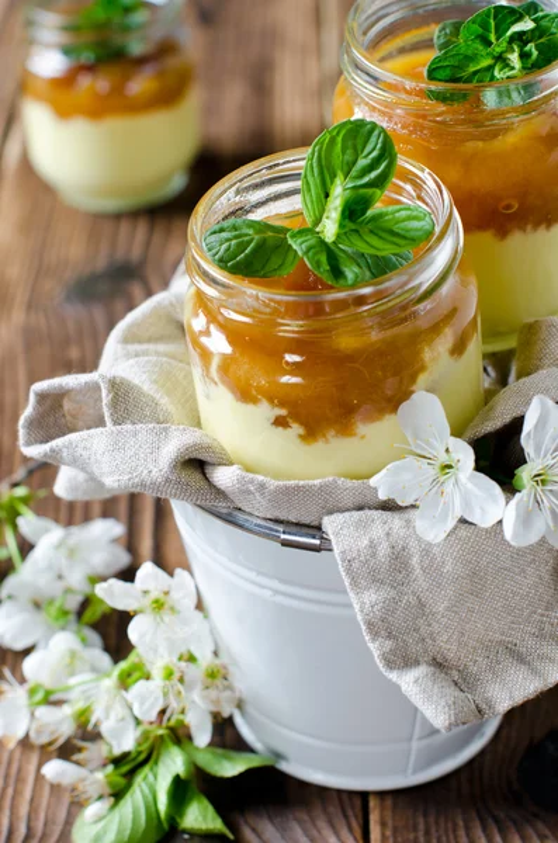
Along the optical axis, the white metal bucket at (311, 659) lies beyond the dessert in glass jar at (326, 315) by 6.6 centimeters.
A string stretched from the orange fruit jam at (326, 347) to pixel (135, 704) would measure 13.2 centimeters.
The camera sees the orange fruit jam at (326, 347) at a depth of 38.6 centimeters.
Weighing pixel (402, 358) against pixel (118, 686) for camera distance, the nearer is pixel (402, 358).
